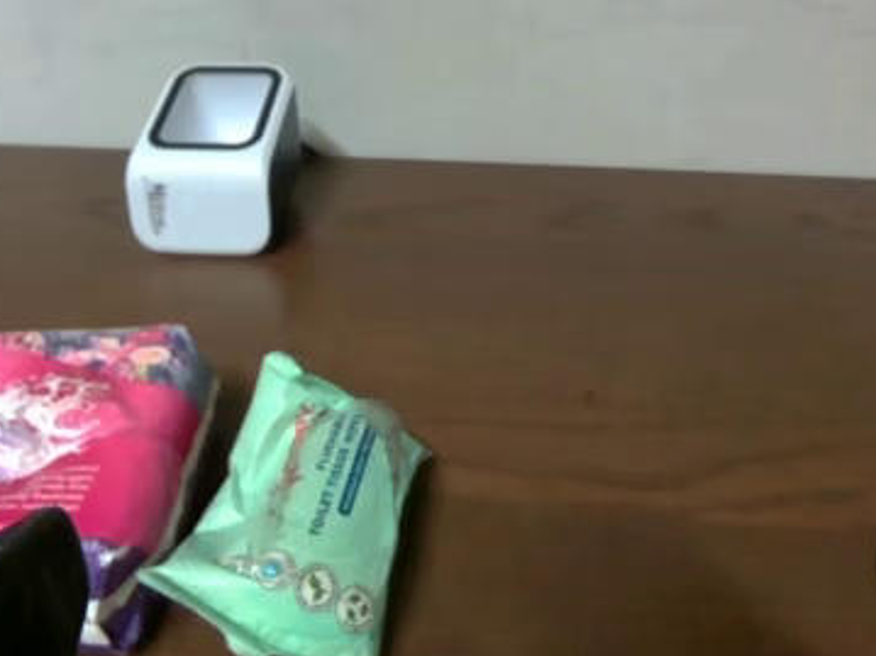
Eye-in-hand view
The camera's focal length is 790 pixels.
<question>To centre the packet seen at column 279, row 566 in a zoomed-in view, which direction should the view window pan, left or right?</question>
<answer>left</answer>
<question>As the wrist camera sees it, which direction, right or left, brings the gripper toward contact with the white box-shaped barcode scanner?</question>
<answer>left</answer>
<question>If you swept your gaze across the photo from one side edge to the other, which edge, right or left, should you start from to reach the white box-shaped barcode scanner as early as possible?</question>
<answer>left</answer>
